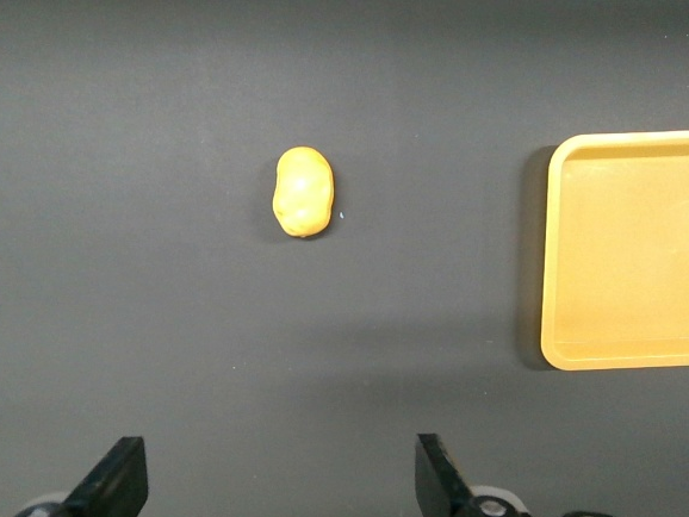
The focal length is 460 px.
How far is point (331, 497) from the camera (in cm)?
58.5
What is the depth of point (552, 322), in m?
0.522
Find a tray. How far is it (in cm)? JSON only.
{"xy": [615, 274], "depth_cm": 53.9}
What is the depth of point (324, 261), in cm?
53.6
